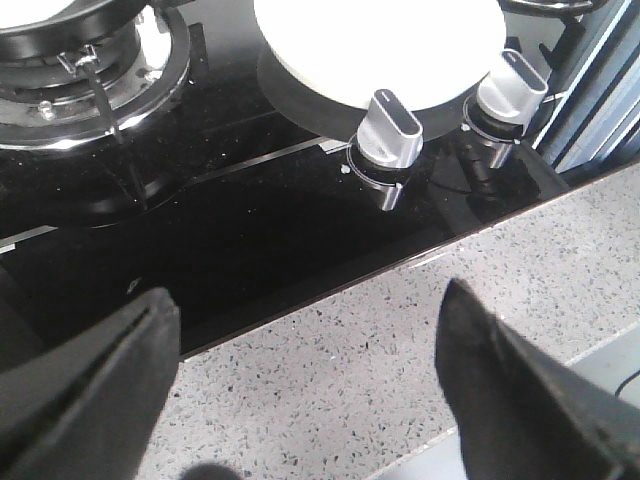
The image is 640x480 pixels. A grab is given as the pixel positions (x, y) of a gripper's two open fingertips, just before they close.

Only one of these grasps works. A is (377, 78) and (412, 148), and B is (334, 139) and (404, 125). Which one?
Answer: B

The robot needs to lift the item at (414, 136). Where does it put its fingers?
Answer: [[352, 123], [405, 180]]

